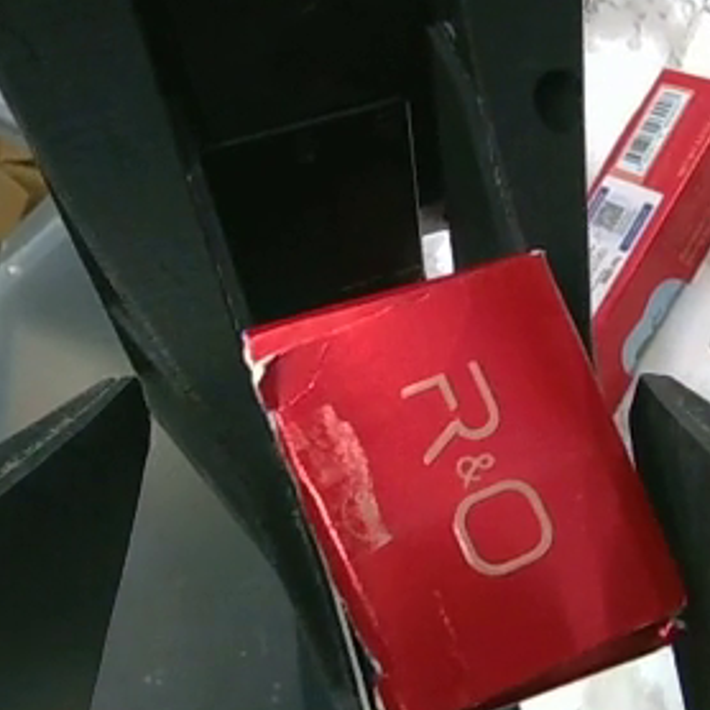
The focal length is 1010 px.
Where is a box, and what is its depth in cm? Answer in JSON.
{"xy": [501, 565], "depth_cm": 11.3}
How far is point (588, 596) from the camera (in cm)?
11.2
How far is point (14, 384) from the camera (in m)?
0.893
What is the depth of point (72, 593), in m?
0.116
